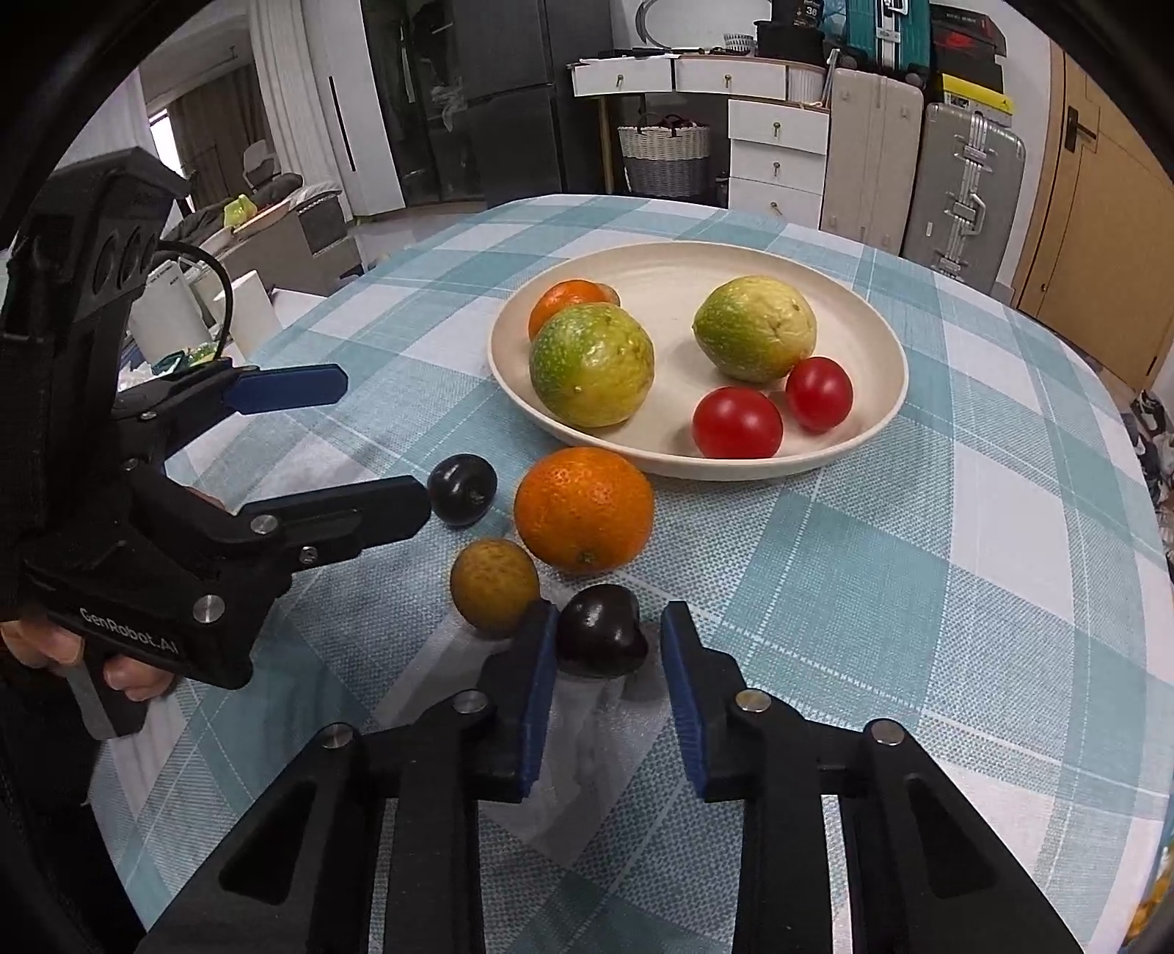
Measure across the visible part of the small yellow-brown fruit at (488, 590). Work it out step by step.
Real size ≈ 2.6 cm
Edge pixels: (461, 614), (530, 556)
Size in the image = √((530 − 461)² + (614 − 556)²) = 90 px
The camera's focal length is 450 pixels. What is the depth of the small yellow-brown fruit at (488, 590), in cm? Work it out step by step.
Distance from the camera = focal length × real size / size in the image = 450 × 2.6 / 90 = 13.0 cm
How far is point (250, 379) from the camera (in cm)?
14.1
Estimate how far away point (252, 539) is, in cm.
7.6
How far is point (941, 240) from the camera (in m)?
0.945
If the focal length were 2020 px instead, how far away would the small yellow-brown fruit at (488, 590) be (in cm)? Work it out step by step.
Distance from the camera = focal length × real size / size in the image = 2020 × 2.6 / 90 = 58.4 cm
